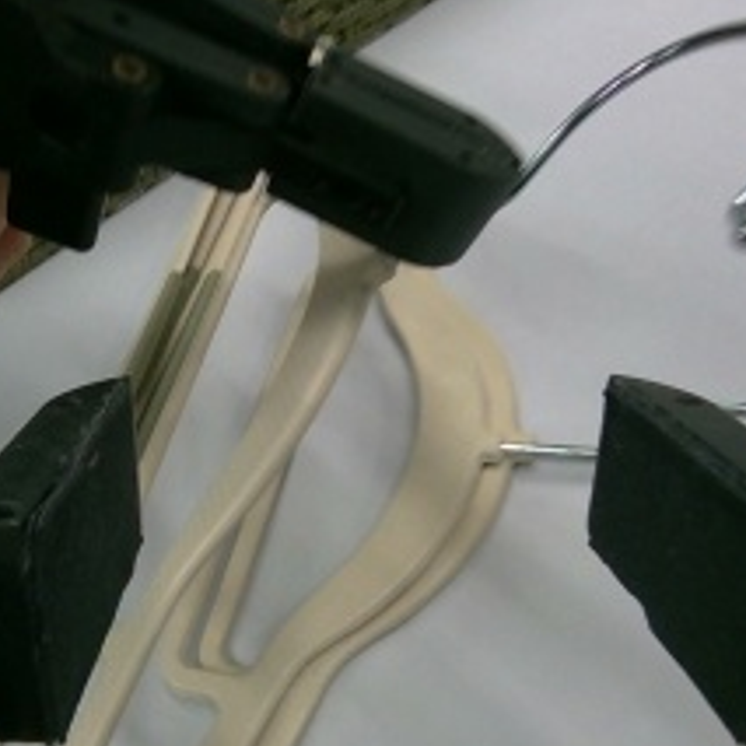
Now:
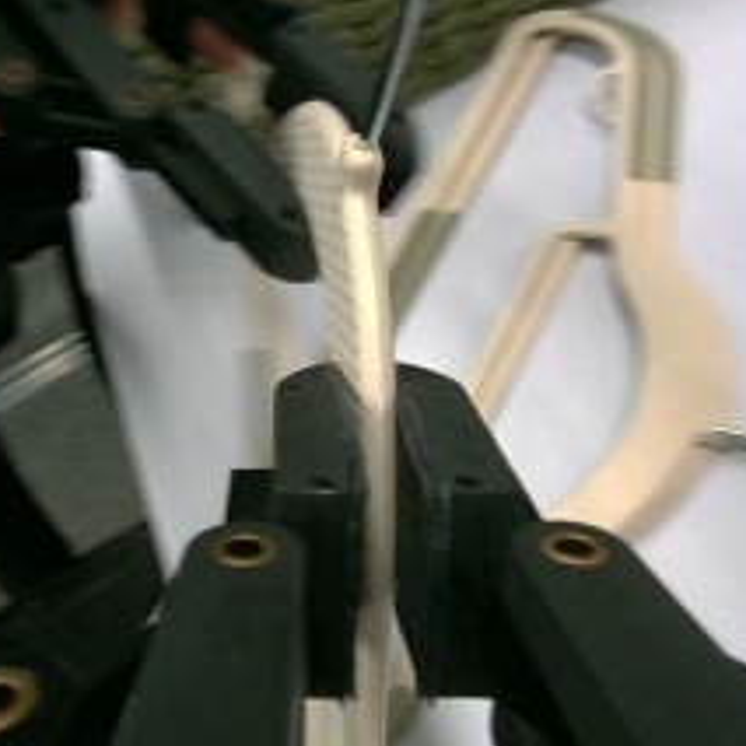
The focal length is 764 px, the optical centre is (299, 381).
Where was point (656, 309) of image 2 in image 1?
[426, 338]
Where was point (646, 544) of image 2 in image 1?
[457, 583]
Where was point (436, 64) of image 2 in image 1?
hidden
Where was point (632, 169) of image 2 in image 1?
hidden
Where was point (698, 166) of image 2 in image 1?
hidden
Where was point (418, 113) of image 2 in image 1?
[167, 183]
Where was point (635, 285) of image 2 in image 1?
[401, 315]
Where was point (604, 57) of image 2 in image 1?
hidden
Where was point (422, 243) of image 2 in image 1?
[183, 308]
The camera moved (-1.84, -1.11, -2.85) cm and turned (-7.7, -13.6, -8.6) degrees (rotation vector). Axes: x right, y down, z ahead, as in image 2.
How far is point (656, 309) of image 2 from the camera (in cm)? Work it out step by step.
In image 1: (426, 338)
Lens distortion: small
Corrected for the turn = (426, 338) rotated by (7.7, 13.6, 8.6) degrees = (641, 262)
Parallax in y = 262 - 309 = -47 px
Pixels from centre = 262 - 381 = -119 px
Depth = (focal length × move down - pixels from centre × move ahead) / parallax = (764 × (-1.11) - (-119) × (-2.85)) / (-47) = (-848.04 - 339.15) / (-47) = -1187.19 / (-47) = 25.3 cm
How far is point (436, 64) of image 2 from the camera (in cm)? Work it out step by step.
In image 1: hidden, so can't triangulate
Depth ≈ 36.1 cm
